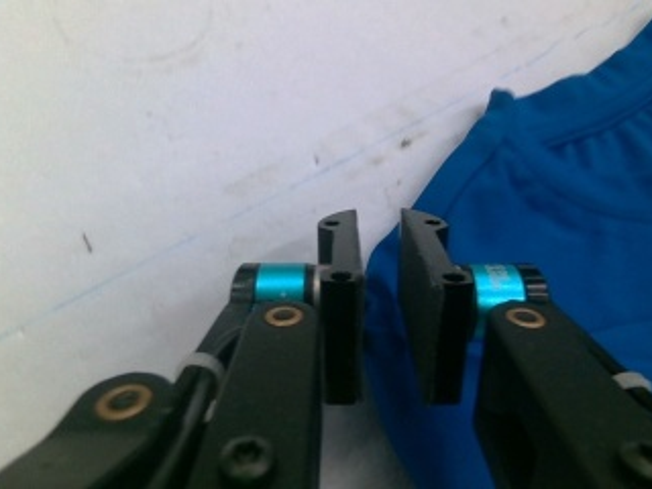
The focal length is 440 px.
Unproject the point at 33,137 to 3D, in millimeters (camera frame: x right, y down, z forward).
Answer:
(-81, -30, 125)

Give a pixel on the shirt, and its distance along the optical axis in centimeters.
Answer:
(600, 204), 13.6 centimeters

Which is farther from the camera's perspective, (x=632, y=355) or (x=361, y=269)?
(x=632, y=355)

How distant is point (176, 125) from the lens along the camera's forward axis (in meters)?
0.133

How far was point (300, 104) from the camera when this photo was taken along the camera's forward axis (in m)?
0.143

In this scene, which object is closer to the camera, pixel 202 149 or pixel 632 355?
pixel 632 355

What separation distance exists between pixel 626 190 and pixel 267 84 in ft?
0.403

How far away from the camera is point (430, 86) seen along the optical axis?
0.508 feet

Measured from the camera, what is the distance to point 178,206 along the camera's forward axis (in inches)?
4.78

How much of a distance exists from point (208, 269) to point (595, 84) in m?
0.154

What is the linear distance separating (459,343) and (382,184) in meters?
0.066

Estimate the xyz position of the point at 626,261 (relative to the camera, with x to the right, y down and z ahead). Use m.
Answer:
(0.090, 0.005, 0.129)

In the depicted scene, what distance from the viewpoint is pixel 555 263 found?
0.416 ft

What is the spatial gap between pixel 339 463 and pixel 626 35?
0.208 meters

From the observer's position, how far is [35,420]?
0.095 metres

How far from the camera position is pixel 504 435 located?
0.068m

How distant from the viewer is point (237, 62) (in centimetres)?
14.7

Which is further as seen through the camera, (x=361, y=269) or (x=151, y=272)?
(x=151, y=272)
